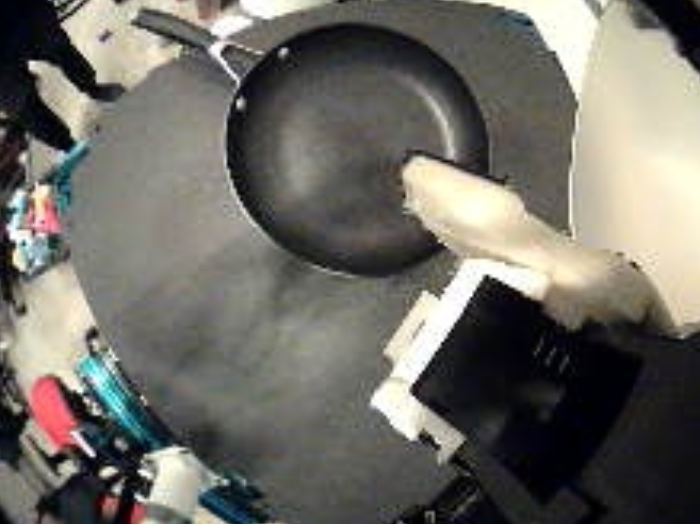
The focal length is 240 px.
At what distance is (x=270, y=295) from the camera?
276 millimetres

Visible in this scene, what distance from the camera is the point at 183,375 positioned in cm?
27.1

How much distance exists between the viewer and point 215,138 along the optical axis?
0.835ft

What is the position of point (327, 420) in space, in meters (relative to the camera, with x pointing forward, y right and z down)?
(0.297, -0.034, 0.214)

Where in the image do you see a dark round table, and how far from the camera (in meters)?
(250, 340), 0.277 meters

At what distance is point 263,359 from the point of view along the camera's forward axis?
0.920 ft

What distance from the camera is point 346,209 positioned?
263mm

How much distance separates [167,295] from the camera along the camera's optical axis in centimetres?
26.2

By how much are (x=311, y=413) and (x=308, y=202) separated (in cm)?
26.6

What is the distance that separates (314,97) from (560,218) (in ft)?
1.365

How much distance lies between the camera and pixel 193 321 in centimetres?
26.8

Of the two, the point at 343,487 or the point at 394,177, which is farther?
the point at 343,487

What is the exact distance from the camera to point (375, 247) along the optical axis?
0.846 feet

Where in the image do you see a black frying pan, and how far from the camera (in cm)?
(346, 132), 26.2 cm

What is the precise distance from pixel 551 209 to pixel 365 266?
33.0 centimetres

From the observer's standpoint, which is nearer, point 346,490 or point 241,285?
point 241,285

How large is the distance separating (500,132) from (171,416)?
0.637 metres

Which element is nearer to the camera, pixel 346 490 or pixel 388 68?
pixel 388 68

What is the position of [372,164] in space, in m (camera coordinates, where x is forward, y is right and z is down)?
(0.268, 0.024, -0.111)
